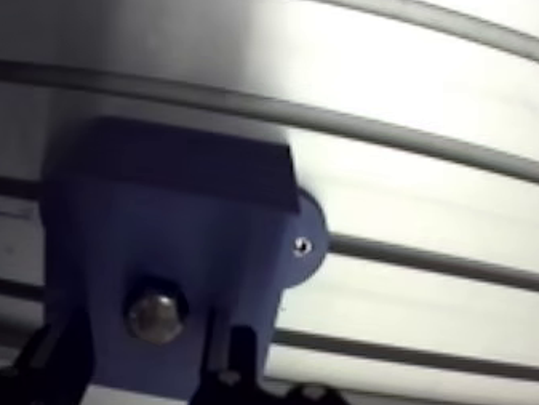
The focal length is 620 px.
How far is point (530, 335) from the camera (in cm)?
27.6
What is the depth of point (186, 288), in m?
0.182
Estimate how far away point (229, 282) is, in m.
0.181
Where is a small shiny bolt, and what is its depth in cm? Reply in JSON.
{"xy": [154, 314], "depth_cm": 17.8}
